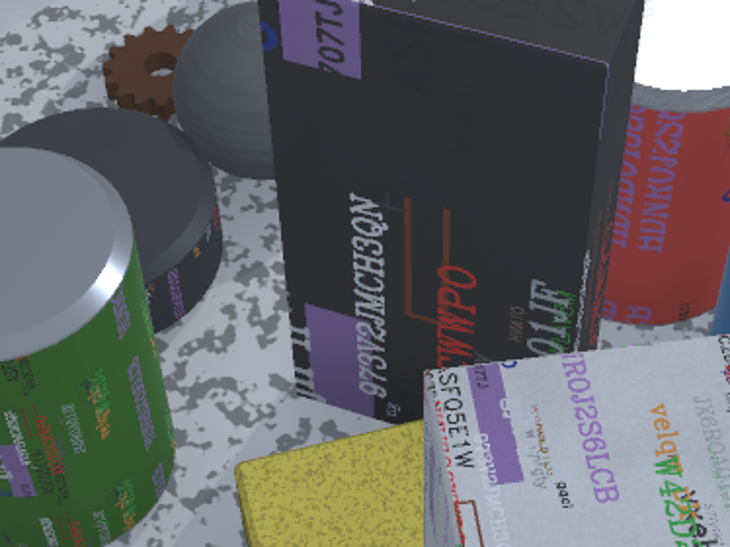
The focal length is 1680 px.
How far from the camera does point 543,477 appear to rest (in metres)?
0.278

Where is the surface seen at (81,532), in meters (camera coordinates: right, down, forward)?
(-0.084, 0.076, 0.498)

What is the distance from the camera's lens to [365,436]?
0.498m

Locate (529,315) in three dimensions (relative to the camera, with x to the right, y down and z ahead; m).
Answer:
(0.046, 0.012, 0.468)

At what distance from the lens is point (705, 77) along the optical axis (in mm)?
479

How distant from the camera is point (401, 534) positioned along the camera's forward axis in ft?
1.564

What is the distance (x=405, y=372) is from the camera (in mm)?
513

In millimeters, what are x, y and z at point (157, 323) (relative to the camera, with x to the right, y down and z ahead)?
(-68, 16, 555)

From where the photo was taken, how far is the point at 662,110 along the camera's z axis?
18.78 inches

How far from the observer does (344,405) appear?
0.540m

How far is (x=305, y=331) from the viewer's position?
1.692 ft

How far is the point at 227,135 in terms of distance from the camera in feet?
1.859
